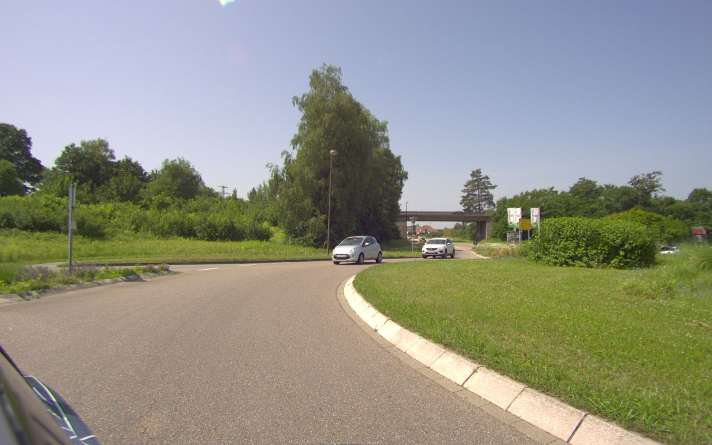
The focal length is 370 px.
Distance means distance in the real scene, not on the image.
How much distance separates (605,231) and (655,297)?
711 centimetres

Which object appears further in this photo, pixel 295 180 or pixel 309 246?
pixel 295 180

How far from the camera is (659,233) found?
12171 millimetres

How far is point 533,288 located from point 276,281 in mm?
6875

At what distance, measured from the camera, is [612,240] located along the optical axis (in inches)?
478

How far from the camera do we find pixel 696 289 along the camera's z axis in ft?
19.8

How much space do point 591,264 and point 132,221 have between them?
35.2 m

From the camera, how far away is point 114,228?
3208cm

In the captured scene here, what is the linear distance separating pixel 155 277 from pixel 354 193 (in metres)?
29.3

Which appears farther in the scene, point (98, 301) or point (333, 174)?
point (333, 174)

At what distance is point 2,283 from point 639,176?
310ft

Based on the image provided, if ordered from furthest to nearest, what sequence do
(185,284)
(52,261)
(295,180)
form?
(295,180) → (52,261) → (185,284)

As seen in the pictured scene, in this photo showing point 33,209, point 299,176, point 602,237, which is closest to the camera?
point 602,237

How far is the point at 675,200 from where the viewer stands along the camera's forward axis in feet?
259

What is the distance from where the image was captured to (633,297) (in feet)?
20.2

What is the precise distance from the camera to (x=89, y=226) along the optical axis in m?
29.4

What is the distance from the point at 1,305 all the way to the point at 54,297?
3.07ft

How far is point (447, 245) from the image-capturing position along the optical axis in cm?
2947

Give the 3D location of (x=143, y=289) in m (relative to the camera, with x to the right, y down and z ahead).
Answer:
(-5.69, 1.82, 10.15)

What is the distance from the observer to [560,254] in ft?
42.3

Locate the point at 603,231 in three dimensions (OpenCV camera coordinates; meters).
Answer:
(8.67, 0.36, 12.68)

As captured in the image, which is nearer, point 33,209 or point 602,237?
point 602,237

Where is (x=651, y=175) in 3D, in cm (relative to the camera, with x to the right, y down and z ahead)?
(6152, -900, 7568)
